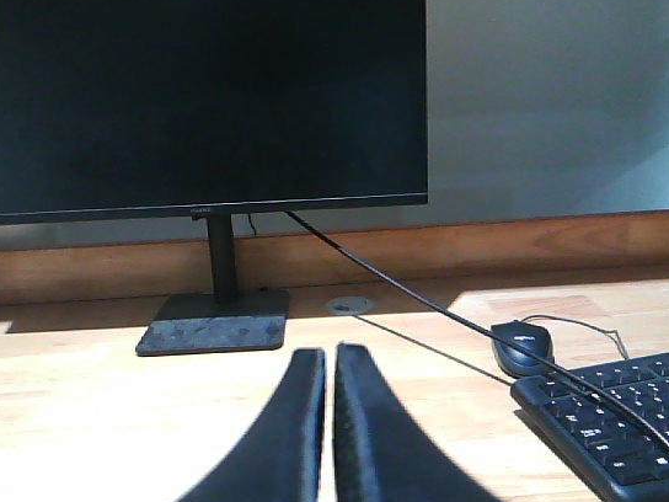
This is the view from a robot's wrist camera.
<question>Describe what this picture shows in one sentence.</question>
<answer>A wooden desk holds a black monitor on a stand, with a black mouse and keyboard to the right, a dark cable running across them, and the two dark gripper fingers in the foreground.</answer>
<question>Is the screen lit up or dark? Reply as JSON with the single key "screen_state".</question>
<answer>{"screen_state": "dark"}</answer>
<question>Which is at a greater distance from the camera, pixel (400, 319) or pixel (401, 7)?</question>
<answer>pixel (400, 319)</answer>
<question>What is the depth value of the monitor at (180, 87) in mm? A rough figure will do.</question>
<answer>671</answer>
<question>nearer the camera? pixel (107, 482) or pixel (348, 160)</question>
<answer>pixel (107, 482)</answer>
